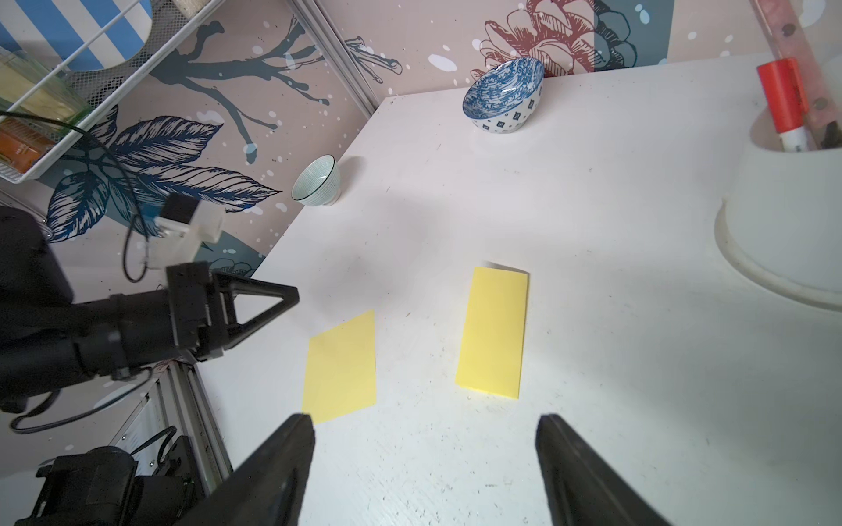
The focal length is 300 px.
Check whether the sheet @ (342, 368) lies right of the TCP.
Nope
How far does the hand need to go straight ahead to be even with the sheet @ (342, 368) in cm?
22.5
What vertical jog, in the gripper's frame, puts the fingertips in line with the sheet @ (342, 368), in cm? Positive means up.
-20.5
